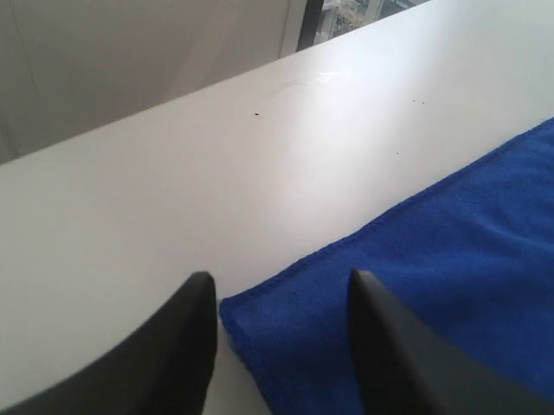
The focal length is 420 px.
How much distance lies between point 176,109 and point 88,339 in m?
0.160

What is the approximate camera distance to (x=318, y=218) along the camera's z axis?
0.790ft

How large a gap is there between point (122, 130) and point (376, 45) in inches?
9.05

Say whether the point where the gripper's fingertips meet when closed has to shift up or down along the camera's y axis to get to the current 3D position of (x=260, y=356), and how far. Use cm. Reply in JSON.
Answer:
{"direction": "down", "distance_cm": 3.9}

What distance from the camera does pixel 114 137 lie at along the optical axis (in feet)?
0.874

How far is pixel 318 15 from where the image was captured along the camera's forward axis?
1038mm

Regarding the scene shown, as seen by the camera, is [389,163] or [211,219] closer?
[211,219]

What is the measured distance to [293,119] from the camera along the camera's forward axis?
0.296 metres

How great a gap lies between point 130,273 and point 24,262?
4.9cm

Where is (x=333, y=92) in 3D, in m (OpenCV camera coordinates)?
(0.044, -0.072, 0.322)

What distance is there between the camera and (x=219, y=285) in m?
0.205

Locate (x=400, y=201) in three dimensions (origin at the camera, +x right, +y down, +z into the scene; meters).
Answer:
(0.075, 0.008, 0.256)

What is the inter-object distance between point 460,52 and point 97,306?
0.358 m

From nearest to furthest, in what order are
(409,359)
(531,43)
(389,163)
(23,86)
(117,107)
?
(409,359) → (389,163) → (531,43) → (23,86) → (117,107)

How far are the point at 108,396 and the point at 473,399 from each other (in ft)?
0.174

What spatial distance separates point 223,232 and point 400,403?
0.530 feet

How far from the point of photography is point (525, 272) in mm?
223

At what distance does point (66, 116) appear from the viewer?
2.365 ft

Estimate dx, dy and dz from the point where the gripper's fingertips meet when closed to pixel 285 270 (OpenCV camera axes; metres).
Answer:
(0.003, 0.009, 0.090)

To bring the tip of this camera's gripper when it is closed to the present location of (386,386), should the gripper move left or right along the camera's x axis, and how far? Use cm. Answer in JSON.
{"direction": "right", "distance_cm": 2.0}

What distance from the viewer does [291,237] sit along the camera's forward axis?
9.04 inches

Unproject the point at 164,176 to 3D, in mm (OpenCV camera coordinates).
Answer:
(-65, -7, 249)

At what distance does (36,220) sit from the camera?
0.220 meters

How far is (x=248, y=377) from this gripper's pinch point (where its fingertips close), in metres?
0.077

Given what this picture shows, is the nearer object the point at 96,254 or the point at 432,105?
the point at 96,254

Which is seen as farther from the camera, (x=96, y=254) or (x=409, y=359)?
(x=96, y=254)

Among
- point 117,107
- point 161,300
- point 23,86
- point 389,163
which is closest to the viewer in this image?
point 161,300
